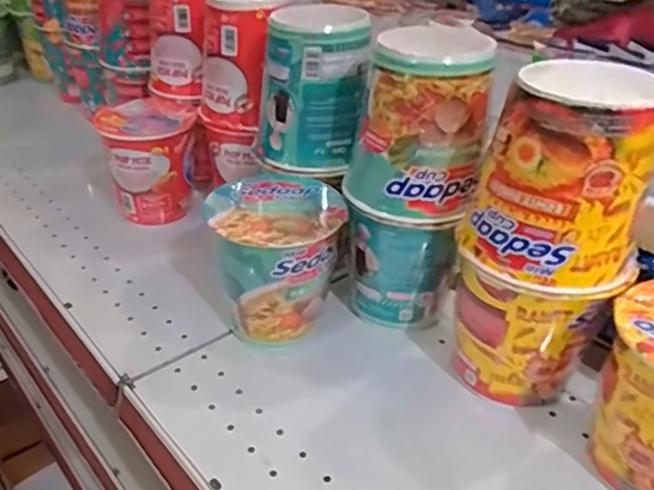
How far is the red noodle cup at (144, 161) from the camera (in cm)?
64.8
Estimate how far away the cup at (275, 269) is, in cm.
50.4
